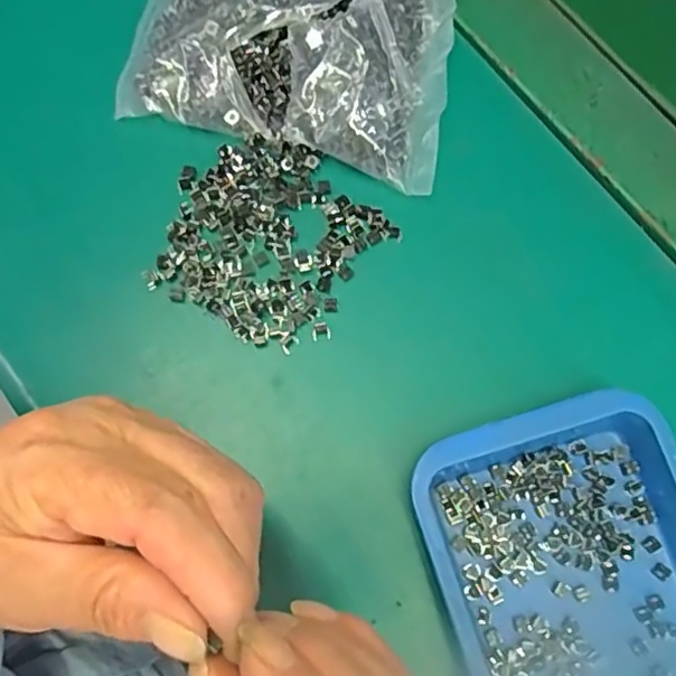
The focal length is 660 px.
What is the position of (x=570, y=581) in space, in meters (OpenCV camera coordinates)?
(0.102, 0.107, 0.288)

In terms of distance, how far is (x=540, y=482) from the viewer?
0.299 metres

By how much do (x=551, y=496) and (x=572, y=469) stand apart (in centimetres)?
1.6

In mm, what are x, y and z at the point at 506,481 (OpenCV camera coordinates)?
(76, 66, 299)

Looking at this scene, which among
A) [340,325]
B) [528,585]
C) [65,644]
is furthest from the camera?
[65,644]

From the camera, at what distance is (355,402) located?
31.8 cm

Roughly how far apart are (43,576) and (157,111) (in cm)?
25.6

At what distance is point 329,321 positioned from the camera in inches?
12.84

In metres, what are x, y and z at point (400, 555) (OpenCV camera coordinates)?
(0.028, 0.099, 0.296)

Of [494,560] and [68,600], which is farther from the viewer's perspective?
[494,560]

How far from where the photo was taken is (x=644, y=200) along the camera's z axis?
0.341 meters

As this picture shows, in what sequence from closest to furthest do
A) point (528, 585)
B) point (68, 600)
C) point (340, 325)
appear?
1. point (68, 600)
2. point (528, 585)
3. point (340, 325)

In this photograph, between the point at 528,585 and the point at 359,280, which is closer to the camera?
the point at 528,585

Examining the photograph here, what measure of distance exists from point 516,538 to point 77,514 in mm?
202

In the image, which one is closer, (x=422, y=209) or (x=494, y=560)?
(x=494, y=560)

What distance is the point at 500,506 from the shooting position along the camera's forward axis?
0.972ft

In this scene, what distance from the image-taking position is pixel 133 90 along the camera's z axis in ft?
1.156

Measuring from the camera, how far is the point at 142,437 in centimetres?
17.6

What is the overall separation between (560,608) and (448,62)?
272 millimetres

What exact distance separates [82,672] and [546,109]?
390 mm

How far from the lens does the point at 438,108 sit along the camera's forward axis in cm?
34.9

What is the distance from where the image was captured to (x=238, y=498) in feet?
0.561

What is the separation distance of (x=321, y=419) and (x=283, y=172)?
12.9 centimetres
